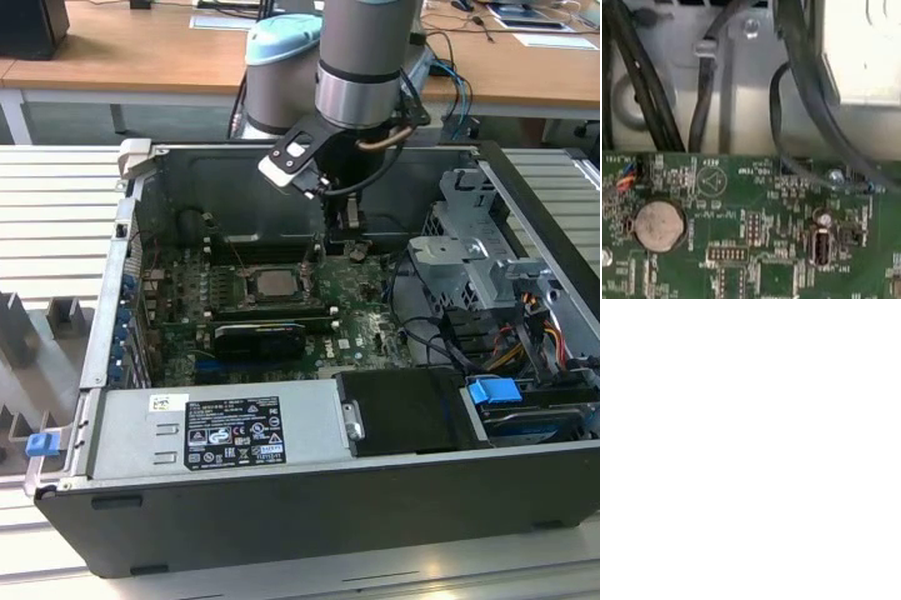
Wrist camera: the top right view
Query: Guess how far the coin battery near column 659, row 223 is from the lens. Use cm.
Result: 20.5 centimeters
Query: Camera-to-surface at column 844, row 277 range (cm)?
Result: 20.9 centimeters
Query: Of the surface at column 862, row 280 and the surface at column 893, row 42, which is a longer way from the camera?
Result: the surface at column 862, row 280
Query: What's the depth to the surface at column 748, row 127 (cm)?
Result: 22.8 centimeters
